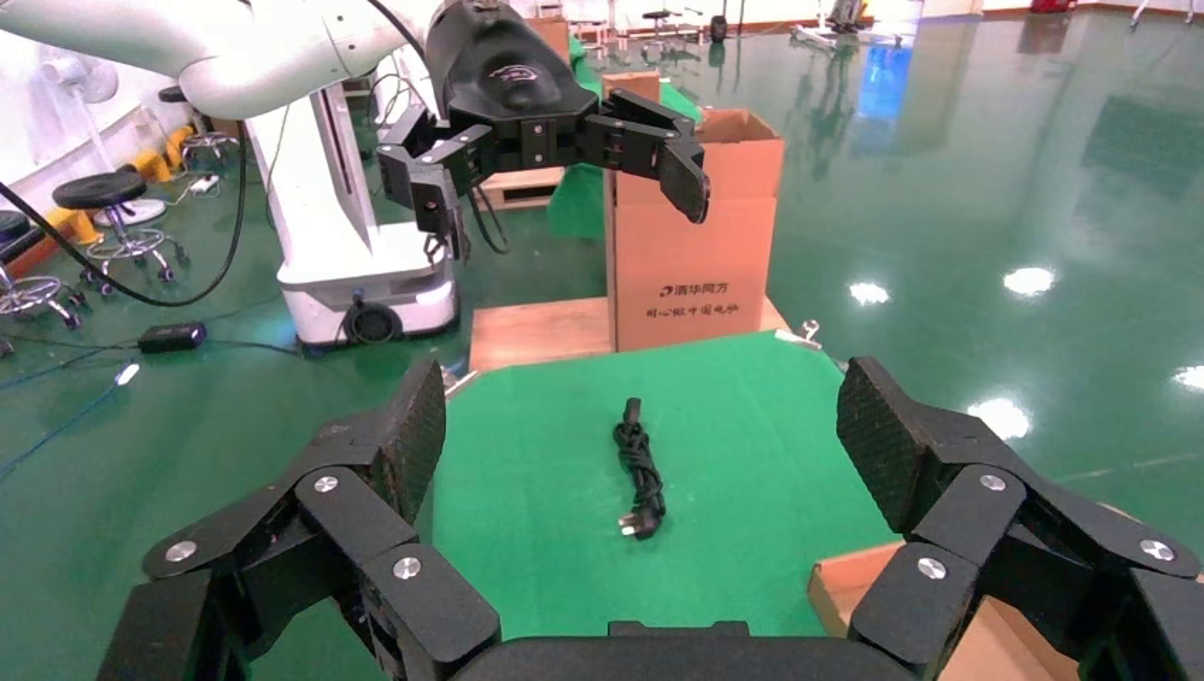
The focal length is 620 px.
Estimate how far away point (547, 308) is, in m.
2.255
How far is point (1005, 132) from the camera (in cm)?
341.5
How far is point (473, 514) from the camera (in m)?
0.712
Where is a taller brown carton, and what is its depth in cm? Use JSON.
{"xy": [692, 268], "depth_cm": 149.6}
